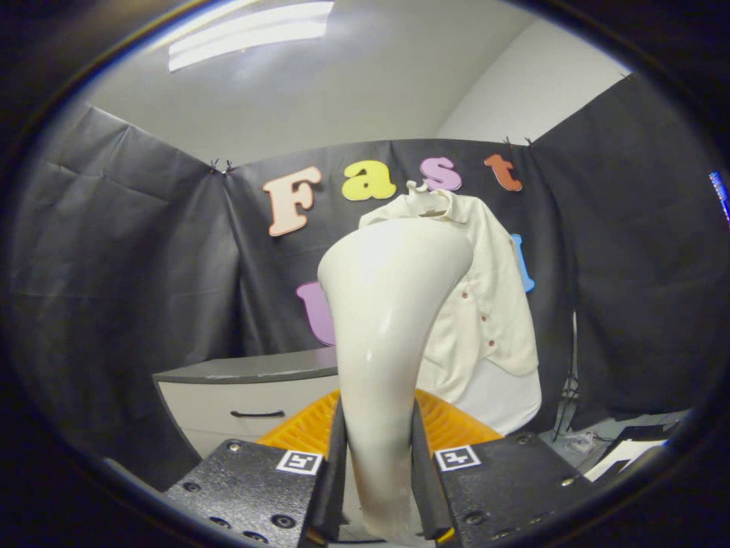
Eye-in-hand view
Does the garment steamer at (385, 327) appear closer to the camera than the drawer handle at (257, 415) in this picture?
Yes.
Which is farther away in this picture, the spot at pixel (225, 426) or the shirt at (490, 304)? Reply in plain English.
Of the spot at pixel (225, 426) and the shirt at (490, 304), the one farther from the camera is the shirt at (490, 304).
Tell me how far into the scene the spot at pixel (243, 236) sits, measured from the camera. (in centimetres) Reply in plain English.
The spot at pixel (243, 236) has a depth from the camera of 87.8 centimetres.
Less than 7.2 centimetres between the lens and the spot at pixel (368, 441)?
No.
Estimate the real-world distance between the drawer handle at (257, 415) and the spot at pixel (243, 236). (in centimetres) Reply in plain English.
The segment joining the drawer handle at (257, 415) and the spot at pixel (243, 236) has a length of 75.5 centimetres.
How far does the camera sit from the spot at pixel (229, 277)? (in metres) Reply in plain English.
From the viewpoint of this photo, the spot at pixel (229, 277) is 0.798 metres away.
